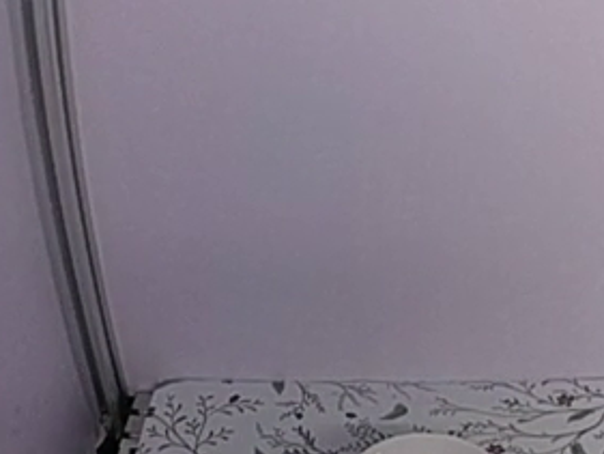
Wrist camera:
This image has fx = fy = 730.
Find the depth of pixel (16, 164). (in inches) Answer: 19.7in
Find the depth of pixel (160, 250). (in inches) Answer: 23.2in
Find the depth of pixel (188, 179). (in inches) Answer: 21.8in
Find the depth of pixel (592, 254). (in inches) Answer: 22.0in
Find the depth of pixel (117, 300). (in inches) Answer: 24.2in
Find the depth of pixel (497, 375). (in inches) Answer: 24.7in
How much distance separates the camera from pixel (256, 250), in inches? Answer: 22.9in
